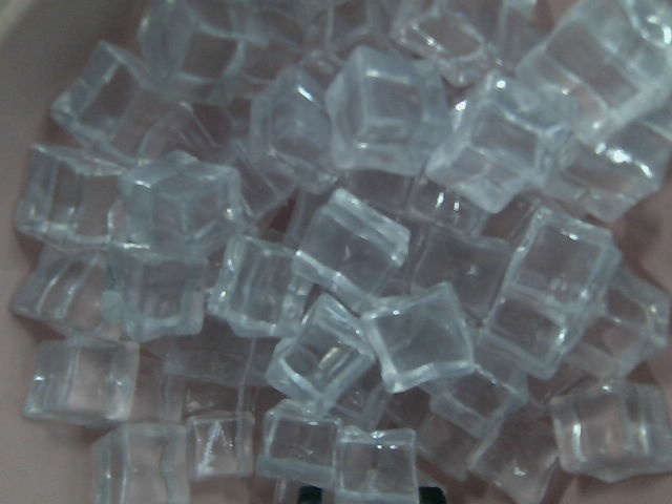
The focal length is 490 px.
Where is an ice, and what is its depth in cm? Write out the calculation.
Position in the image: (418, 335)
Opposite edges: (374, 349), (466, 324)
Span in the image = sqrt((466 - 374)**2 + (349 - 324)**2) = 95 px
Actual span ~ 2.7 cm
Depth = focal length * actual span / span in the image = 490 * 2.7 / 95 = 13.9 cm
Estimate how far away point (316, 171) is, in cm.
14.0
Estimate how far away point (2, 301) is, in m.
0.13
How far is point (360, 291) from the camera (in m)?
0.14
